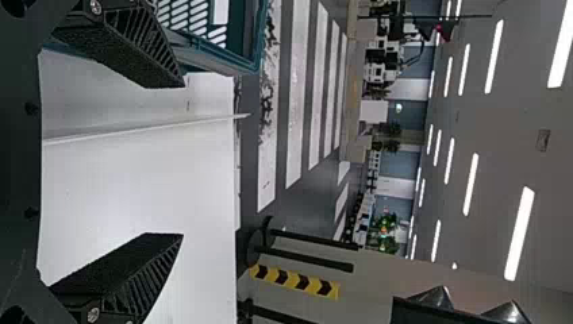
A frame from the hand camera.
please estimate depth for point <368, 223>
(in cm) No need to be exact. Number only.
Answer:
991
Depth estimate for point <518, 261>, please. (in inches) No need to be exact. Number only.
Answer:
136
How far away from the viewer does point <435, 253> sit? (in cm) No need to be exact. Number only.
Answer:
798
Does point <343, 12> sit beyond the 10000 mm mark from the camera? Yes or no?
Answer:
no
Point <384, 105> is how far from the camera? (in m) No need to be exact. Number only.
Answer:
8.42
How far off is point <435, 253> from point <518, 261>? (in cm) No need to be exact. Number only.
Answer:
492
